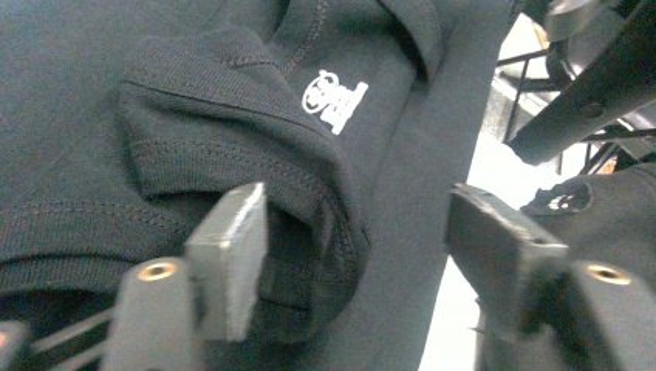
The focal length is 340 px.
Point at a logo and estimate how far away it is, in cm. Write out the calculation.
Pixel: (336, 96)
Edges: (309, 83), (354, 111)
Span in the image = √((354 − 309)² + (111 − 83)²) = 53 px
Real span ≈ 2.4 cm
Distance = focal length × real span / span in the image = 340 × 2.4 / 53 = 15.4 cm
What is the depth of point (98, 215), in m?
0.095
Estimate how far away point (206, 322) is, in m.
0.065
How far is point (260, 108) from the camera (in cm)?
10.6
